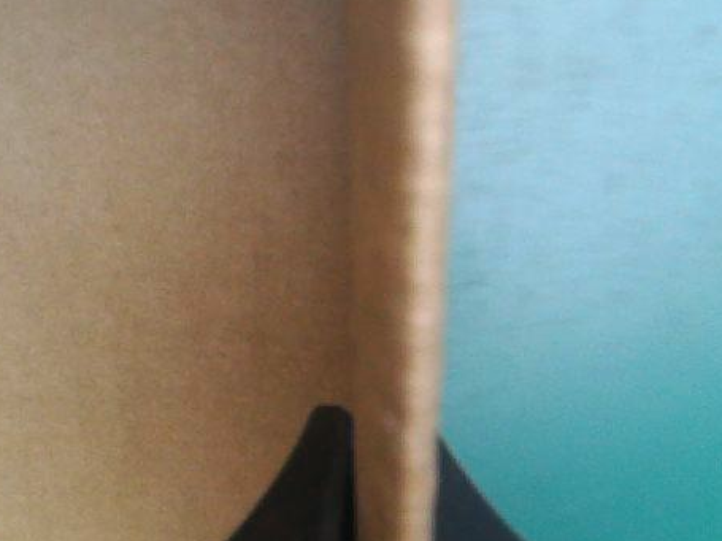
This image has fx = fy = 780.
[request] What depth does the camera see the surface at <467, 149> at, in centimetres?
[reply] ~20.5 cm
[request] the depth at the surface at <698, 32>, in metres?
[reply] ~0.206 m
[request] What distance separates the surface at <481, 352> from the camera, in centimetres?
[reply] ~21.5 cm
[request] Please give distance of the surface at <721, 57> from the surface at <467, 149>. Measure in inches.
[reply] ~2.8 in
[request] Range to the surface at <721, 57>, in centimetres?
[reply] ~20.7 cm
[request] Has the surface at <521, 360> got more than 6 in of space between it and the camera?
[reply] yep
